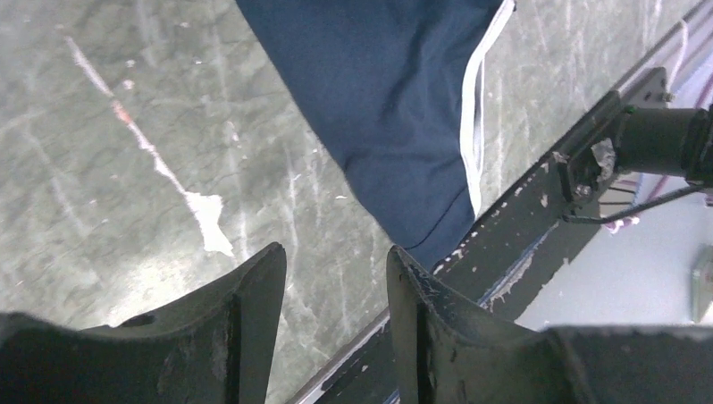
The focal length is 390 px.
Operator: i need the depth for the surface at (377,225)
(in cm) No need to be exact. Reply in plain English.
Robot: The distance from the camera to the surface at (377,225) is 25cm.
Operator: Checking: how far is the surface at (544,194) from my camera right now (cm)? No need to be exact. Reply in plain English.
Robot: Measured from the camera, the surface at (544,194) is 35cm away.
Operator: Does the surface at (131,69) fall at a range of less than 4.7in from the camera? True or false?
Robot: false
